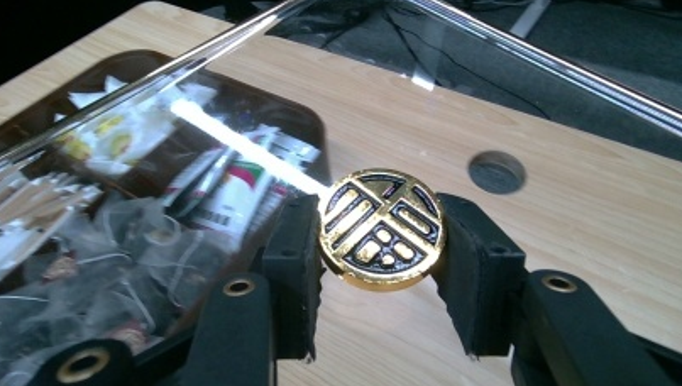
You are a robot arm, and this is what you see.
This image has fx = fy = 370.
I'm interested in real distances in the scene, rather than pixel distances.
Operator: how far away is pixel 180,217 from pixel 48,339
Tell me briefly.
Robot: About 10.1 centimetres.
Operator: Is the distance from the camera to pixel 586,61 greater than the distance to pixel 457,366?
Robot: Yes.
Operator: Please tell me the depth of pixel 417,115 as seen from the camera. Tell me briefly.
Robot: Depth: 37.1 centimetres.
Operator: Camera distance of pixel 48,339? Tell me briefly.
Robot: Looks like 21.7 centimetres.
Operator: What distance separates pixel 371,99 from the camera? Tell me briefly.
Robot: Around 39.0 centimetres.
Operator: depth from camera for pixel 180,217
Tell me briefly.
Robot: That's 25.9 centimetres.
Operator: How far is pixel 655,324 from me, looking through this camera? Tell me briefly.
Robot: About 24.0 centimetres.
